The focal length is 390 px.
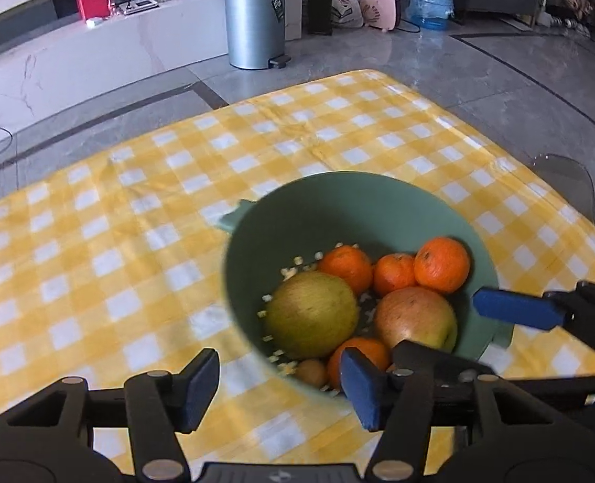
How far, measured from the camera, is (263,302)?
0.294 metres

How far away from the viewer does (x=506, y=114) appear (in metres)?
1.433

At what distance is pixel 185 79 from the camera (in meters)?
1.500

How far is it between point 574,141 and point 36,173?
2143mm

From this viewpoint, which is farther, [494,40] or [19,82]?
[494,40]

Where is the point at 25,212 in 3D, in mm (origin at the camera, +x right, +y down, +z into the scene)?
(-340, -42, 405)

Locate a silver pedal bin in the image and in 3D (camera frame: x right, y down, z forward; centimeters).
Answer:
[254,21], at (-16.1, -88.5, 138.7)

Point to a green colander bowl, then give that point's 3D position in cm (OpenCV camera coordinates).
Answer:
(330,186), at (2.8, -4.7, 33.2)

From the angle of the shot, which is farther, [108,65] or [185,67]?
[185,67]

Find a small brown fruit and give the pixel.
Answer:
(312,372)

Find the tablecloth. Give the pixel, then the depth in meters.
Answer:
(42, 281), 0.339 meters

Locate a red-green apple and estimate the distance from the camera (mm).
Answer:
[417,320], 260 mm

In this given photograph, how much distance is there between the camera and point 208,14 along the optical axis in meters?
1.477

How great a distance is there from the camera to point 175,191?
42.7 cm

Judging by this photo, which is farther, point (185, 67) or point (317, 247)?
point (185, 67)

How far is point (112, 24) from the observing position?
126.9cm

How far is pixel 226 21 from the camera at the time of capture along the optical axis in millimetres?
1475

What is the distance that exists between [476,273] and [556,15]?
14.811 feet

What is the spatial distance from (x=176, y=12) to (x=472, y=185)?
1486 mm

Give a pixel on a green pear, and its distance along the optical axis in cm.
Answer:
[312, 315], 26.2 cm

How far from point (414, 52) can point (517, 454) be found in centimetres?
211.4

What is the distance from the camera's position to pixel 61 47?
3.932 feet

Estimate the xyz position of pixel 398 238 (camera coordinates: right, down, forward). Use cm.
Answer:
(9.2, -0.4, 34.8)
